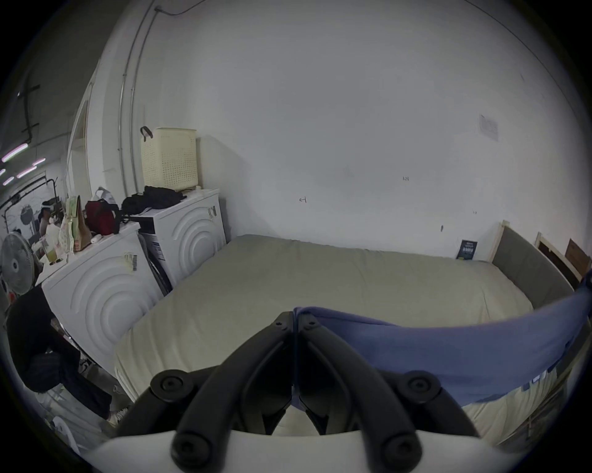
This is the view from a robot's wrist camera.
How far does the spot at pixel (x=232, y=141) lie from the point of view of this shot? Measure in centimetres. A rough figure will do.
109 centimetres.
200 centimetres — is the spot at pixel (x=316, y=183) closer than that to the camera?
Yes.
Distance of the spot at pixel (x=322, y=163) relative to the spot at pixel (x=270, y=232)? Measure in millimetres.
625 millimetres.
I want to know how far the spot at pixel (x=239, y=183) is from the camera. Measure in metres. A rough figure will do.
1.22 metres.
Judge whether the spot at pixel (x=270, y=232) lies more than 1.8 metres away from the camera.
No.
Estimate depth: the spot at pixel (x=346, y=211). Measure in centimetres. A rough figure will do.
110 centimetres.
